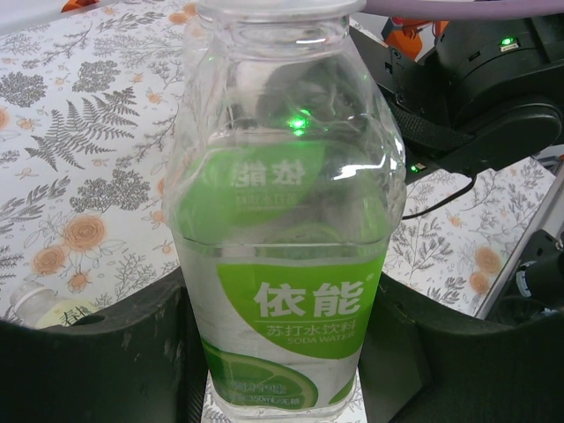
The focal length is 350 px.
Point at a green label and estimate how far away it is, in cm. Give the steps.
Position in the image: (310, 310)
Edges: (238, 314), (371, 306)
Apparent span = √((371 - 238)² + (314 - 306)²) = 133 px
Real span ≈ 3.5 cm
Depth = focal length × real span / apparent span = 350 × 3.5 / 133 = 9.2 cm
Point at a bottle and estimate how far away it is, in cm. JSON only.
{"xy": [285, 185], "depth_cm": 7.4}
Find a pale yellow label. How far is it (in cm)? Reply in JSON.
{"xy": [67, 312], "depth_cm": 28.3}
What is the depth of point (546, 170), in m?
0.587
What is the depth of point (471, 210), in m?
0.507
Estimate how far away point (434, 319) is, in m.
0.075
